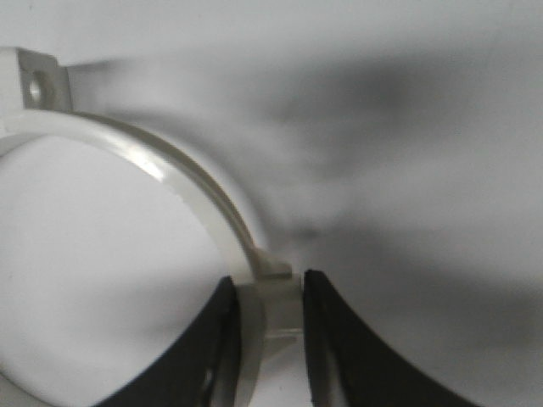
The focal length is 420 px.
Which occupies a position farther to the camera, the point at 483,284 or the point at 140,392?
the point at 483,284

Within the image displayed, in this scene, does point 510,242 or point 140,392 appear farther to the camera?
point 510,242

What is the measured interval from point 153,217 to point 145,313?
3.6cm

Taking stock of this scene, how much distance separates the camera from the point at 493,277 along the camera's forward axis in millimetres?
145

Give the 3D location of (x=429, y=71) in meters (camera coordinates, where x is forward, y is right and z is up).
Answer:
(0.136, 0.052, 0.039)

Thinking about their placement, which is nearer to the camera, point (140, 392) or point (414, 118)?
point (140, 392)

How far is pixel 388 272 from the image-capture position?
14.6 centimetres

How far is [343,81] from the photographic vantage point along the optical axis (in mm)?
138

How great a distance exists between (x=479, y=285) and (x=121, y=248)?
12.6 cm

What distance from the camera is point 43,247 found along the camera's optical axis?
0.499ft

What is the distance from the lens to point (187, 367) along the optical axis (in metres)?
0.072

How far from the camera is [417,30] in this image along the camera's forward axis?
0.134 m

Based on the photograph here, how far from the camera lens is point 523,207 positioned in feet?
0.462

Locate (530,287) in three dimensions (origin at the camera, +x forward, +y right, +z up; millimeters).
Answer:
(145, 90, -32)

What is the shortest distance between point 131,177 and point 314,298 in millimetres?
82

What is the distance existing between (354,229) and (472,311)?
50 mm

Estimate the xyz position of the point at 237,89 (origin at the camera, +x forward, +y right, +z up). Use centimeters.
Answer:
(13.9, -1.0, 3.5)

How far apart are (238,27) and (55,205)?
89 millimetres

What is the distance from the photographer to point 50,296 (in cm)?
15.5

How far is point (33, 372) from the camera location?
156 millimetres
